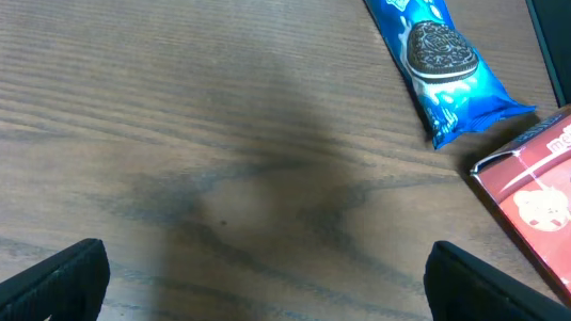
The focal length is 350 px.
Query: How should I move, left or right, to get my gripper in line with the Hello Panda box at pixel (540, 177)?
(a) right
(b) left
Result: a
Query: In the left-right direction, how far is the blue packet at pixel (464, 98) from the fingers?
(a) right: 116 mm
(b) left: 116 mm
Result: a
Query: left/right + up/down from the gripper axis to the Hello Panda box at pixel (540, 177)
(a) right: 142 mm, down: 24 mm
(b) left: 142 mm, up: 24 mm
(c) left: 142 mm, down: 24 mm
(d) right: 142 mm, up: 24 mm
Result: a
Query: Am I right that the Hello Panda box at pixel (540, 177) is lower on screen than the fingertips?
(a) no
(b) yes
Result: a
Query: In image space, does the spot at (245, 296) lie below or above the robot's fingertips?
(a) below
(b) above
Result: a
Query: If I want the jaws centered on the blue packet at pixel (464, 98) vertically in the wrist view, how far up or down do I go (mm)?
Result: up: 5 mm
